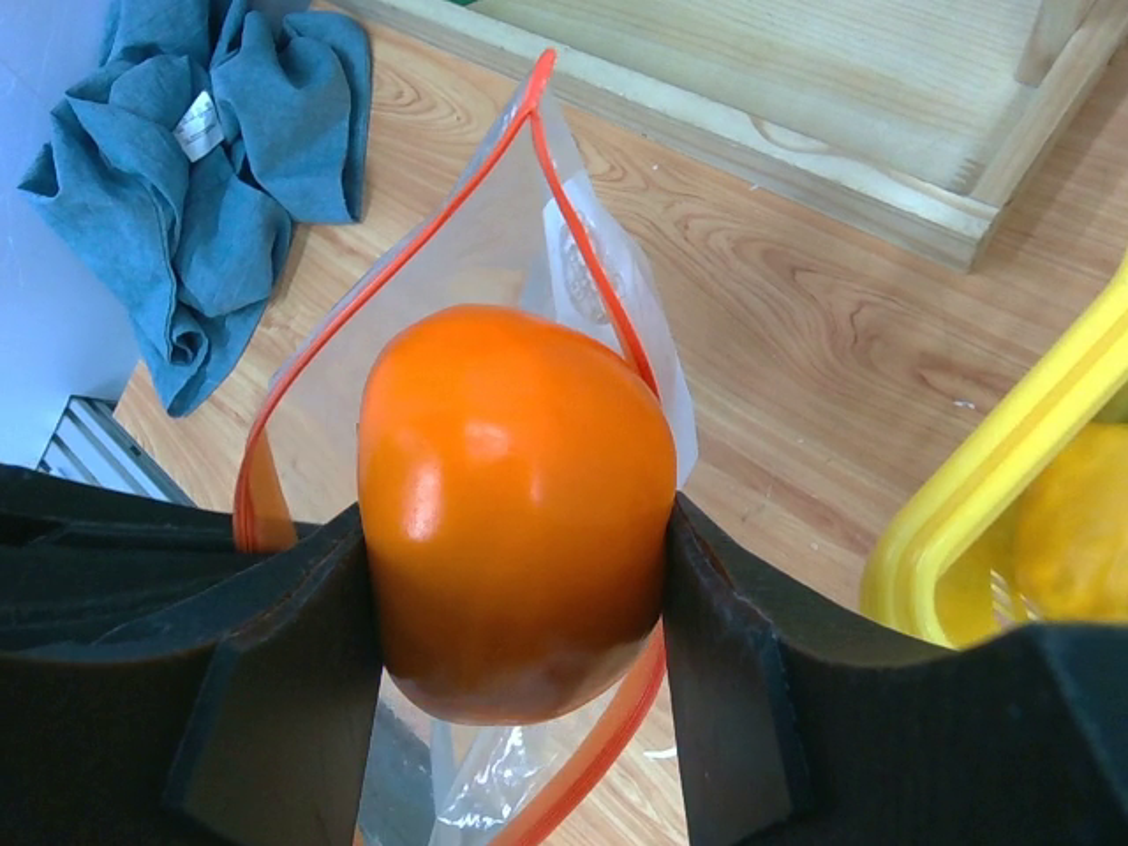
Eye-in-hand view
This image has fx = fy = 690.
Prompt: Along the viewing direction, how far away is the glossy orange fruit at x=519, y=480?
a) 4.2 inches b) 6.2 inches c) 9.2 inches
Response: a

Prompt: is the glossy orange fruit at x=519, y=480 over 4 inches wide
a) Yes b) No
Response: b

